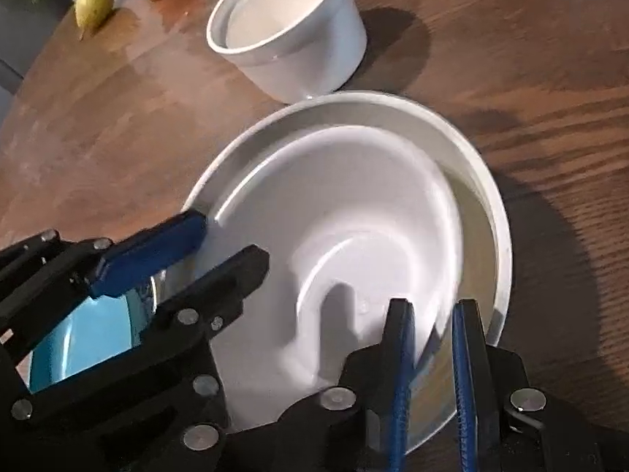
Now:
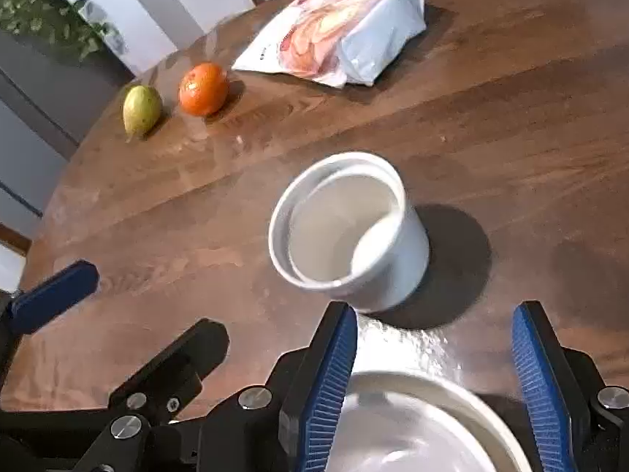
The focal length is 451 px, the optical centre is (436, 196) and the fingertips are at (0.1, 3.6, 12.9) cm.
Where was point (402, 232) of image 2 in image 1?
[338, 5]
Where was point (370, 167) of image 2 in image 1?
out of view
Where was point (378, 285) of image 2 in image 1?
[315, 53]
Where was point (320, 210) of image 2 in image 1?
[259, 5]
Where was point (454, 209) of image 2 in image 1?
[393, 9]
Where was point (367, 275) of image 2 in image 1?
[298, 30]
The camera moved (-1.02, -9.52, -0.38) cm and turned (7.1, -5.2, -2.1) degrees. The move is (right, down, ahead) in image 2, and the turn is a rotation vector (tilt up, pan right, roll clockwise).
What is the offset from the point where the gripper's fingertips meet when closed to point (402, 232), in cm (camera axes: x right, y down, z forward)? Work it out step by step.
Same point in image 1: (338, 5)
Lens distortion: too large to triangulate
Depth ≈ 22.5 cm
Right of the camera = (x - centre x) · depth / focal length = (402 - 436) · 22.5 / 451 = -1.7 cm
Down from the camera = (y - centre y) · depth / focal length = (232 - 196) · 22.5 / 451 = 1.8 cm
Offset = (right, down, depth) - fingertips = (-1.7, 1.8, 22.5) - (0.1, 3.6, 12.9) = (-1.8, -1.8, 9.6) cm
Would closing now pinch that exact spot? no
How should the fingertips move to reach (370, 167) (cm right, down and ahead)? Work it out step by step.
Same point in image 1: out of view, so can't triangulate
Depth ≈ 25.7 cm
Right of the camera = (x - centre x) · depth / focal length = (370 - 436) · 25.7 / 451 = -3.8 cm
Down from the camera = (y - centre y) · depth / focal length = (167 - 196) · 25.7 / 451 = -1.7 cm
Offset = (right, down, depth) - fingertips = (-3.8, -1.7, 25.7) - (0.1, 3.6, 12.9) = (-3.9, -5.3, 12.8) cm
Would closing now pinch that exact spot? no
